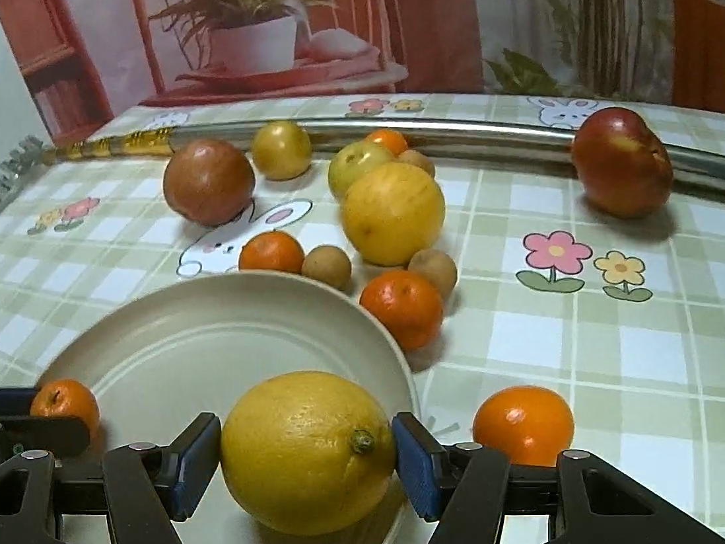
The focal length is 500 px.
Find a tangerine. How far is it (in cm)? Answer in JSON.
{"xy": [403, 301], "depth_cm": 21.8}
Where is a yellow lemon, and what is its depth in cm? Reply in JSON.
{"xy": [308, 450], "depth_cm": 11.8}
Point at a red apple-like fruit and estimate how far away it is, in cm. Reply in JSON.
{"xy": [620, 160], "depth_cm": 23.0}
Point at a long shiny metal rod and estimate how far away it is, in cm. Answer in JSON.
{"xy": [440, 139], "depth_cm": 34.1}
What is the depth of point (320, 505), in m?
0.118
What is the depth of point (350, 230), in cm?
26.1
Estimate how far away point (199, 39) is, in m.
0.683
